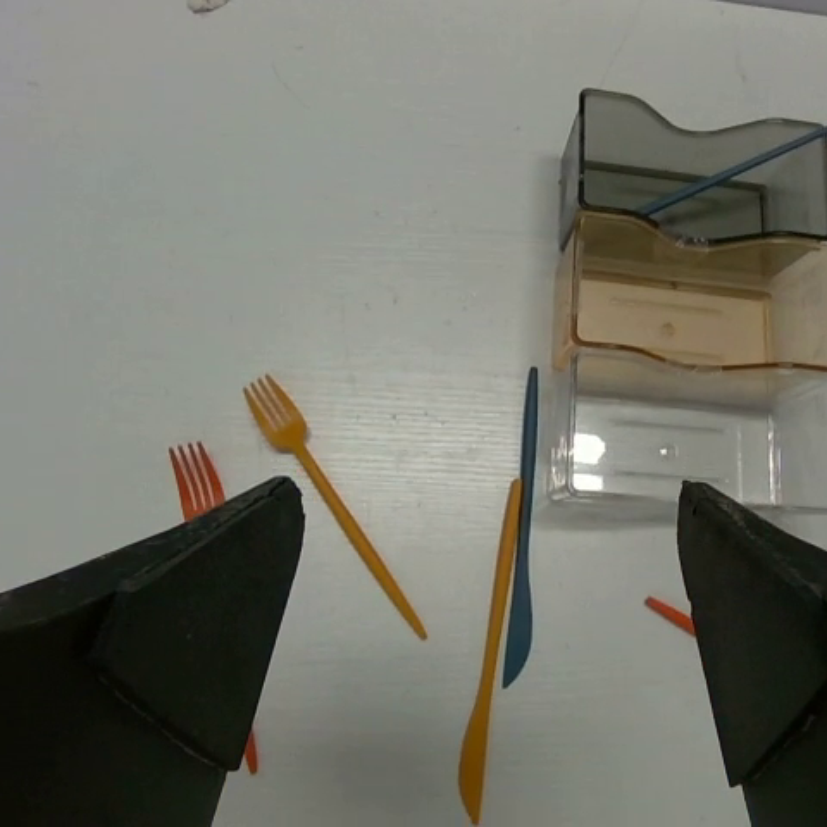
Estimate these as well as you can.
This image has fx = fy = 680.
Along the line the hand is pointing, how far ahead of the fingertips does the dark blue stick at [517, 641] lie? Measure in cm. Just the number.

6.6

